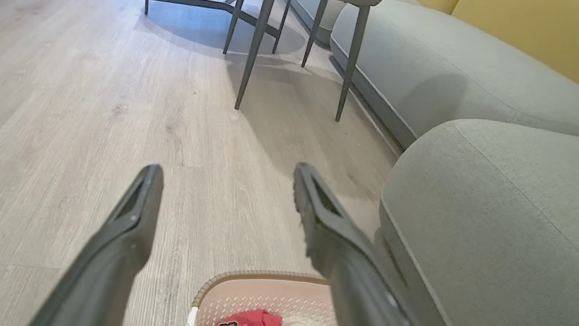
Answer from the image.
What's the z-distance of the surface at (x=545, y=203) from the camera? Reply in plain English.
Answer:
The range from the camera to the surface at (x=545, y=203) is 20.4 in.
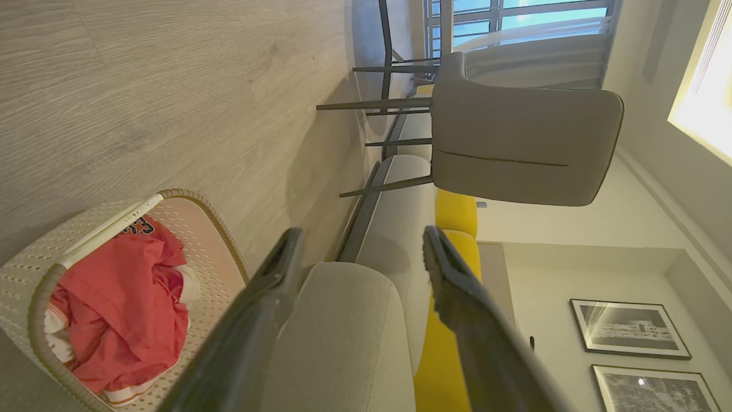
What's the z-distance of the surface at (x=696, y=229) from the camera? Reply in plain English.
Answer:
The range from the camera to the surface at (x=696, y=229) is 82.9 in.
